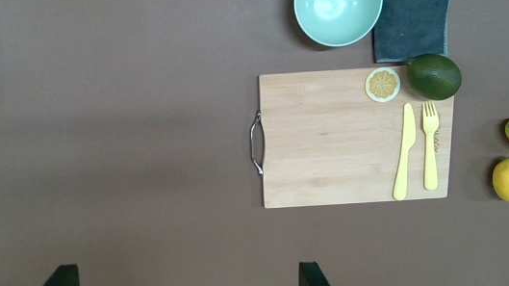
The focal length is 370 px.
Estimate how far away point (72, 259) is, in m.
0.698
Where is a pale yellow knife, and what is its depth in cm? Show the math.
Position in the image: (408, 141)
Edge pixels: (399, 200), (411, 106)
Apparent size = sqrt((411 - 399)^2 + (200 - 106)^2) = 95 px
Physical size ≈ 16.6 cm
Distance = focal length * physical size / apparent size = 370 * 16.6 / 95 = 64.7 cm
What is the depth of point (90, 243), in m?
0.691
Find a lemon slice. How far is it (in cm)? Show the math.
Position in the image: (382, 84)
Edge pixels: (365, 84), (399, 84)
Apparent size = 399 - 365 = 34 px
Physical size ≈ 5.8 cm
Distance = focal length * physical size / apparent size = 370 * 5.8 / 34 = 63.1 cm
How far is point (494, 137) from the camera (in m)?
0.648
